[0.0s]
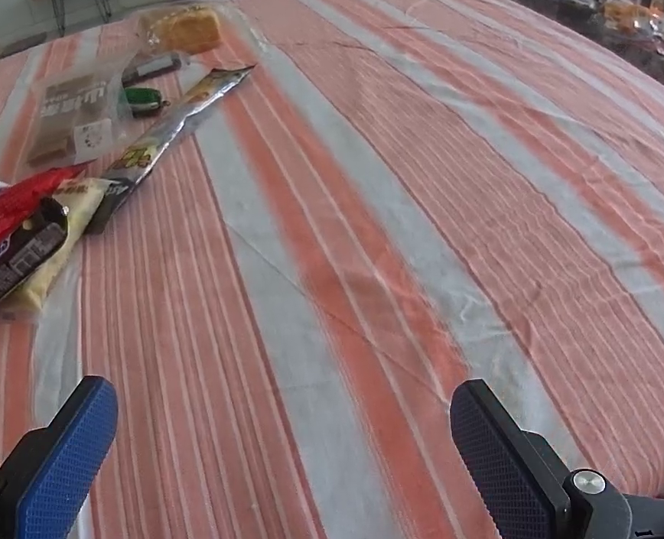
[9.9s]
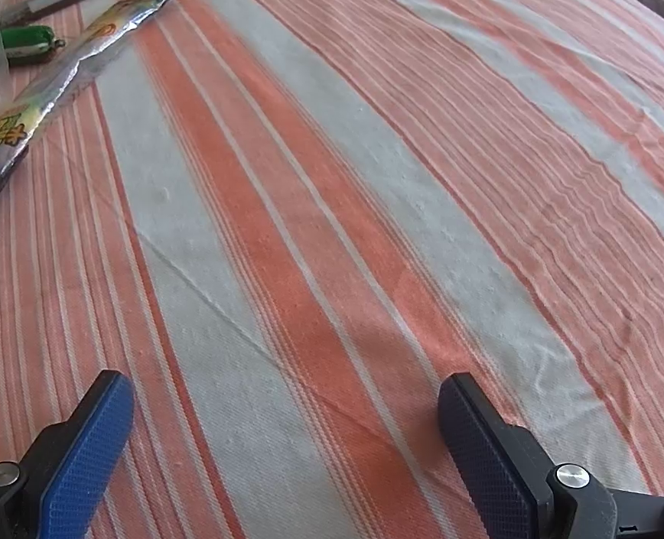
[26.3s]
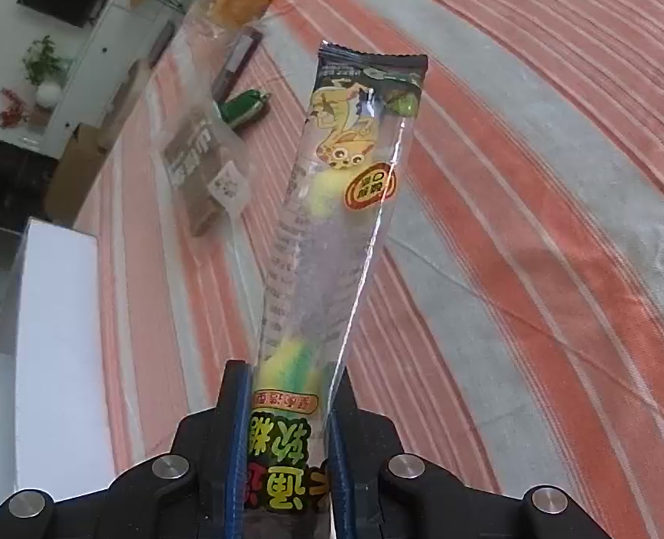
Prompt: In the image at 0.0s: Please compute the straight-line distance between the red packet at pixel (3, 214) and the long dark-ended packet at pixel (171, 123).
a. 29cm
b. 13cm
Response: b

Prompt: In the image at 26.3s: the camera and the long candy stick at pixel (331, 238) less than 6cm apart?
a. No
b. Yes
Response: a

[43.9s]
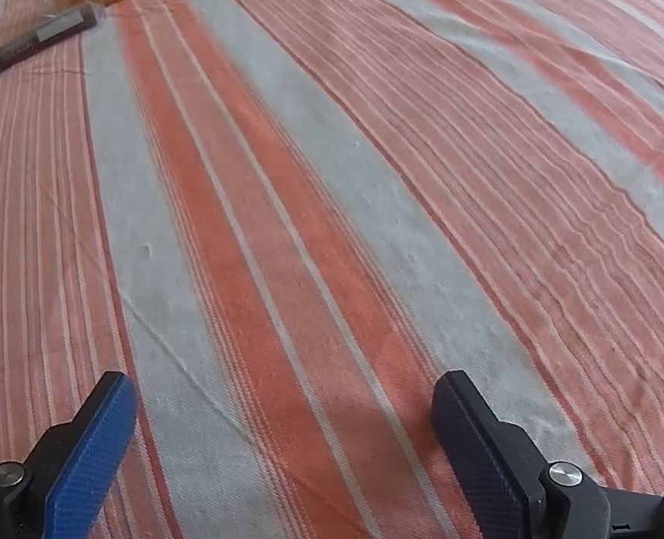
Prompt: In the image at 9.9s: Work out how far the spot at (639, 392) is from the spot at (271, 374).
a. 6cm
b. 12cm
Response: b

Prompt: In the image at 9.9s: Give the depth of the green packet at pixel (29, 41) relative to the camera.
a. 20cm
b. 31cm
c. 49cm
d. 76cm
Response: a

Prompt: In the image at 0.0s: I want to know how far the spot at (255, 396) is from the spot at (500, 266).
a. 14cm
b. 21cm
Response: a

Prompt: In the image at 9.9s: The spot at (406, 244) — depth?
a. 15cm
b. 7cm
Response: a

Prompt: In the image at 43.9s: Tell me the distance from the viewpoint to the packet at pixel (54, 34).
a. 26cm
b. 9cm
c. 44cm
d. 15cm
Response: a

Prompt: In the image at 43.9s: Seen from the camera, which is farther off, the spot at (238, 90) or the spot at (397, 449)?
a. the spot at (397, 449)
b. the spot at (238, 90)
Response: b

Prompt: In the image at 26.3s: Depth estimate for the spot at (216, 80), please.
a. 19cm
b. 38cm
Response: b

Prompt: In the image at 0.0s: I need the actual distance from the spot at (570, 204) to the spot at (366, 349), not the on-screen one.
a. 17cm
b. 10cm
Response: a

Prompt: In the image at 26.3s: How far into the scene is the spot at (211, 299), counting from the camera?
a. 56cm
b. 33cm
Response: b

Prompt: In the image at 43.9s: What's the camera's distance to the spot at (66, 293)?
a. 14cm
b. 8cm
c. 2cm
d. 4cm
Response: a

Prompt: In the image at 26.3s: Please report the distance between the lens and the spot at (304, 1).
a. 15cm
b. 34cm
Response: b

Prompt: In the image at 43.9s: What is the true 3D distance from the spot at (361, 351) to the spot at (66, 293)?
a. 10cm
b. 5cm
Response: a

